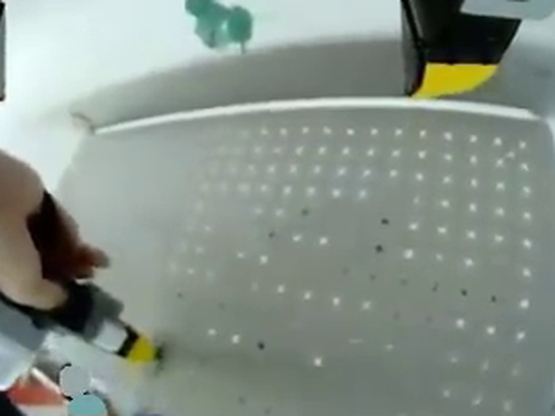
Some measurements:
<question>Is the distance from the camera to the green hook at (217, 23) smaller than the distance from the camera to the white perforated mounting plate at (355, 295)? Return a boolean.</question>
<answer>False</answer>
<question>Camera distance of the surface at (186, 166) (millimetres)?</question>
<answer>464 millimeters from the camera.</answer>
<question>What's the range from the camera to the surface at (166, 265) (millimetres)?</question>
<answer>I'd say 389 millimeters.</answer>
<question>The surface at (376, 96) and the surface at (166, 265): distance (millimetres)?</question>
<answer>It's about 297 millimeters.</answer>
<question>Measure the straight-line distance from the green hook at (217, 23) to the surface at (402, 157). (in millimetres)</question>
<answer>It's about 228 millimeters.</answer>
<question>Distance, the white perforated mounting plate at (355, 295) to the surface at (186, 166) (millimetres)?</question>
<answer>Roughly 272 millimeters.</answer>
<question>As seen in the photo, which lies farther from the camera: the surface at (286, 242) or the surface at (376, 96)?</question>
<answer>The surface at (376, 96) is the more distant one.</answer>
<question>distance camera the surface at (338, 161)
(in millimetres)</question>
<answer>Close to 378 millimeters.</answer>
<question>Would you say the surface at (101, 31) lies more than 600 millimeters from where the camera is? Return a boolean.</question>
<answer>False</answer>
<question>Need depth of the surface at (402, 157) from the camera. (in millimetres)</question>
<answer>Somewhere near 354 millimeters.</answer>
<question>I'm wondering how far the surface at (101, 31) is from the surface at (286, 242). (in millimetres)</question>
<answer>They're about 342 millimeters apart.</answer>
